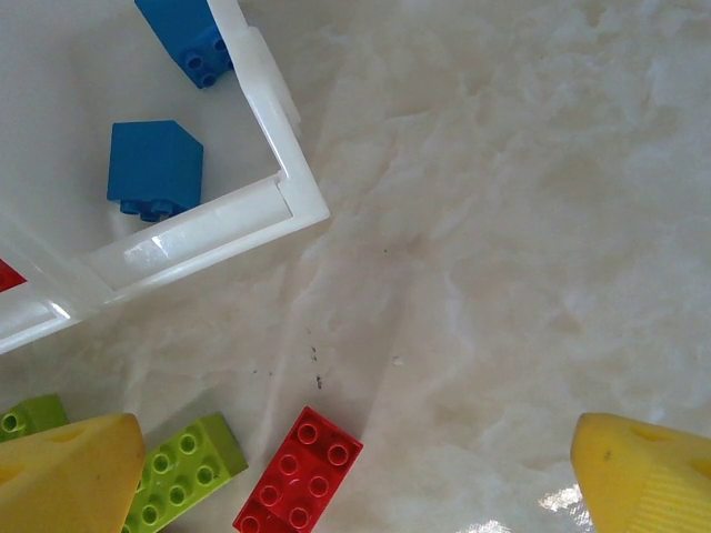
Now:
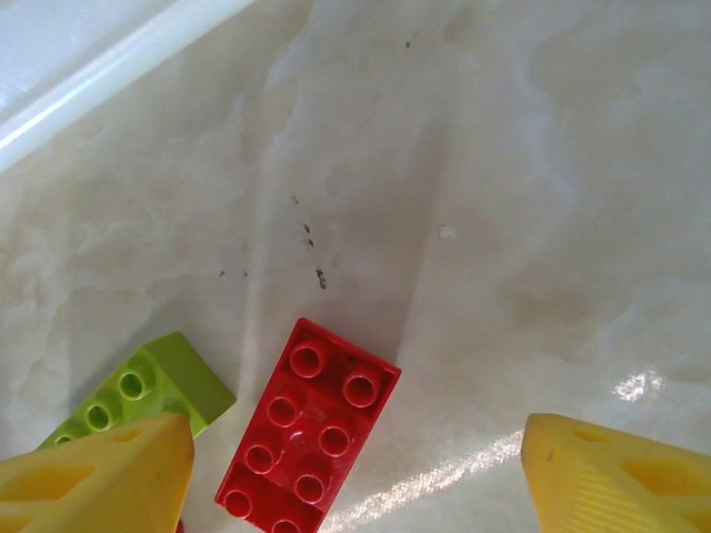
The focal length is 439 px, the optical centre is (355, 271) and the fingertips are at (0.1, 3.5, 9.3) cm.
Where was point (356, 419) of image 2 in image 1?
[333, 473]
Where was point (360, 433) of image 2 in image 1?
[335, 482]
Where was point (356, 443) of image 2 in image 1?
[331, 489]
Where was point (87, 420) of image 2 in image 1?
[152, 465]
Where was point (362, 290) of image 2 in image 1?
[344, 391]
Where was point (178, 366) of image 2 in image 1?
[218, 433]
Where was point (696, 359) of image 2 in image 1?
[538, 454]
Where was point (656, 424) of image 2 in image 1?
[516, 494]
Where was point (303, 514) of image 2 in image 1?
out of view
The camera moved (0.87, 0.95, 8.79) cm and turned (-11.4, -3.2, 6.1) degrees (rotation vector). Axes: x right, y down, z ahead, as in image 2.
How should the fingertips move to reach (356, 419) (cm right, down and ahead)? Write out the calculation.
Match in image 1: (333, 473)
Lens distortion: small
Without the rotation = (333, 473) rotated by (11.4, 3.2, -6.1) degrees = (374, 375)
Shift in y = 375 - 419 = -44 px
Pixels from centre = 375 - 271 = 104 px
Depth = (focal length · move down - pixels from centre · move ahead) / shift = (439 · 0.95 - 104 · 8.79) / (-44) = (417.05 - 914.16) / (-44) = -497.11 / (-44) = 11.3 cm
Right of the camera = (x - centre x) · depth / focal length = (356 - 355) · 11.3 / 439 = 0.0 cm
Down from the camera = (y - centre y) · depth / focal length = (419 - 271) · 11.3 / 439 = 3.8 cm
Offset = (right, down, depth) - fingertips = (0.0, 3.8, 11.3) - (0.1, 3.5, 9.3) = (-0.1, 0.3, 2.0) cm
If I closed now, would that point be between the fingertips? no
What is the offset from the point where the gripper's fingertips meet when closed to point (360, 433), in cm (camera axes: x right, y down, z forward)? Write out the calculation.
Match in image 1: (335, 482)
Lens distortion: small
Without the rotation = (335, 482) rotated by (11.4, 3.2, -6.1) degrees = (377, 382)
Shift in y = 382 - 433 = -51 px
Pixels from centre = 382 - 271 = 111 px
Depth = (focal length · move down - pixels from centre · move ahead) / shift = (439 · 0.95 - 111 · 8.79) / (-51) = (417.05 - 975.69) / (-51) = -558.64 / (-51) = 11.0 cm
Right of the camera = (x - centre x) · depth / focal length = (360 - 355) · 11.0 / 439 = 0.1 cm
Down from the camera = (y - centre y) · depth / focal length = (433 - 271) · 11.0 / 439 = 4.1 cm
Offset = (right, down, depth) - fingertips = (0.1, 4.1, 11.0) - (0.1, 3.5, 9.3) = (0.0, 0.6, 1.7) cm
If I closed now, would that point be between the fingertips? maybe
